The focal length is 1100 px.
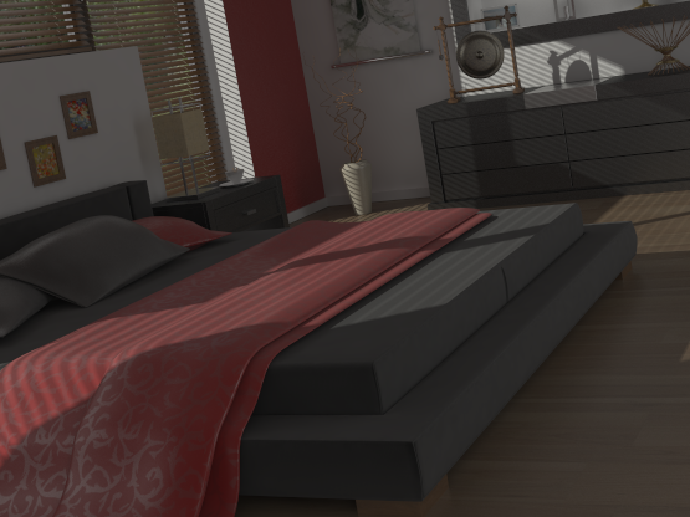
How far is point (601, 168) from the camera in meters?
5.88

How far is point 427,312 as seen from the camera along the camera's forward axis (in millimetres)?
2945

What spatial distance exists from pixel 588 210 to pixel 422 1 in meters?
1.88

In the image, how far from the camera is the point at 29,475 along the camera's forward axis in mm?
2832

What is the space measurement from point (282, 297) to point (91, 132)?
2.34 metres

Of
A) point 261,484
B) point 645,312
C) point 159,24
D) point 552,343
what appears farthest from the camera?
point 159,24

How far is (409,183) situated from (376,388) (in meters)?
4.53

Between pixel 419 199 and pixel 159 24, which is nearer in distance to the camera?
pixel 159 24

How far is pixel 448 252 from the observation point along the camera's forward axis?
3.65m

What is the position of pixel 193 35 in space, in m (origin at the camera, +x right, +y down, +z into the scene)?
(-0.89, -1.31, 6.45)

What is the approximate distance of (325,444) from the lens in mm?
2493

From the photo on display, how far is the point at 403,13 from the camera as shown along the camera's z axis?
6744 millimetres

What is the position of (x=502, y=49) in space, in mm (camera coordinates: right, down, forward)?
(903, -1197, 6220)

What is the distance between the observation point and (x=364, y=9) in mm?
6849

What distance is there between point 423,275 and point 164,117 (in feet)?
7.83

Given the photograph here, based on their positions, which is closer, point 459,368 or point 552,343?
point 459,368

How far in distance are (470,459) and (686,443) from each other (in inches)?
20.3

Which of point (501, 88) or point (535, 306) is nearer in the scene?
point (535, 306)

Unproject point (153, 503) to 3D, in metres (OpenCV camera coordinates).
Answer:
(-0.43, 0.56, 2.57)

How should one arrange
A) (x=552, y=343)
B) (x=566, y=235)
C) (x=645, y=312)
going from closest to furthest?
(x=552, y=343) < (x=645, y=312) < (x=566, y=235)

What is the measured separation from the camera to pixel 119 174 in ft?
17.6

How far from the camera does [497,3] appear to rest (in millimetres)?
6729

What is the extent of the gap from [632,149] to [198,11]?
2.65 metres
